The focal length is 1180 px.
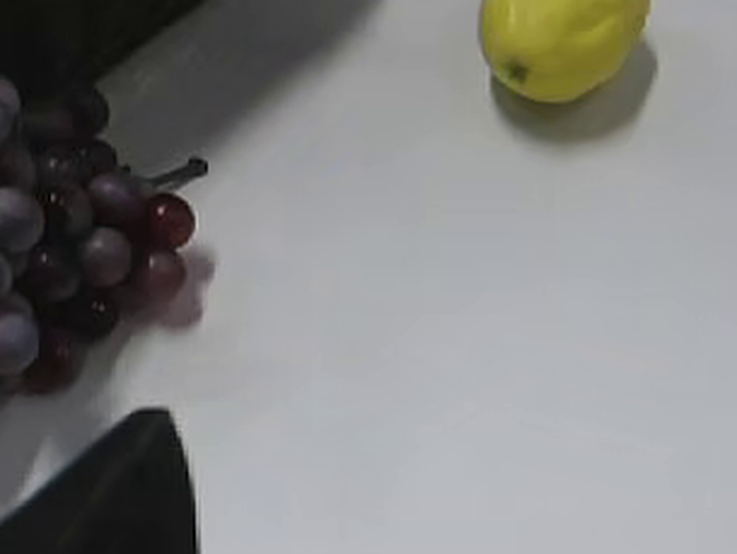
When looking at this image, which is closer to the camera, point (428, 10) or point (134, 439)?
point (134, 439)

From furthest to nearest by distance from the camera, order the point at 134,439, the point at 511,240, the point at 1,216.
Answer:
the point at 511,240 → the point at 1,216 → the point at 134,439

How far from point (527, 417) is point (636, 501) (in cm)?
4.4

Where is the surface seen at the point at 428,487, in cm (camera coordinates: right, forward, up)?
(1.9, 36.5, -6.4)

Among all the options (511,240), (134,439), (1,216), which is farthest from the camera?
(511,240)

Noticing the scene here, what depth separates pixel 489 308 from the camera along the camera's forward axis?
1.319 feet

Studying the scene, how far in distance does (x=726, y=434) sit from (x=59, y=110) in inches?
9.37

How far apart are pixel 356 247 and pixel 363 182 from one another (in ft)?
0.097

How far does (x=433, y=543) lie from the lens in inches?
13.95

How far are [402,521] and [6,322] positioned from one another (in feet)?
0.409

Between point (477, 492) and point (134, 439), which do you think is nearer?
point (134, 439)

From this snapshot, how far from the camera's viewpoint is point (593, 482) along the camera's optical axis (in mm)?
363

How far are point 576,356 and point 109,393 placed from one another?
0.490 ft

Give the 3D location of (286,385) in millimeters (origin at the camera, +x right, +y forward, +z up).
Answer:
(-26, 387, -35)

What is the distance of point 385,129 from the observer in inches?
17.74

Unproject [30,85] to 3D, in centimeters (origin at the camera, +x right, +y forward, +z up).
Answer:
(-11.4, 42.2, 6.5)

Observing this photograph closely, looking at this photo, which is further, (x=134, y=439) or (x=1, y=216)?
(x=1, y=216)

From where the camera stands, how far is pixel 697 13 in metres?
0.486

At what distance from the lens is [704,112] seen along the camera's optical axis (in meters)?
0.453

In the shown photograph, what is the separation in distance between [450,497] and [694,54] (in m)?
0.220

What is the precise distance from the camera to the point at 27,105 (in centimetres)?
42.2

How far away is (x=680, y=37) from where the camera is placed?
478 mm

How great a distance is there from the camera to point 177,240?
39.0 centimetres
